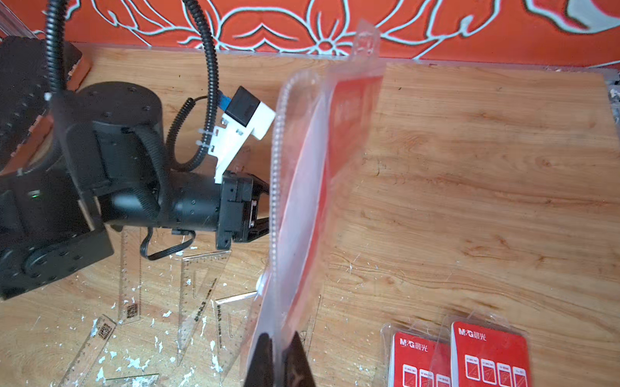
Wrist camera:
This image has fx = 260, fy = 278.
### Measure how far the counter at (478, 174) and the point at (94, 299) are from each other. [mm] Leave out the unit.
551

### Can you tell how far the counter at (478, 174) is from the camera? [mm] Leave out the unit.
378

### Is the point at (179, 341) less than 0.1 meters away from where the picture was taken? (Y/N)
N

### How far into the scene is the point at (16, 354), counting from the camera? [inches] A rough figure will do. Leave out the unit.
12

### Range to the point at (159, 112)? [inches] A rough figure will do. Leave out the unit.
7

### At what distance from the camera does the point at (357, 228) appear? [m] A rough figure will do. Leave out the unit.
0.35

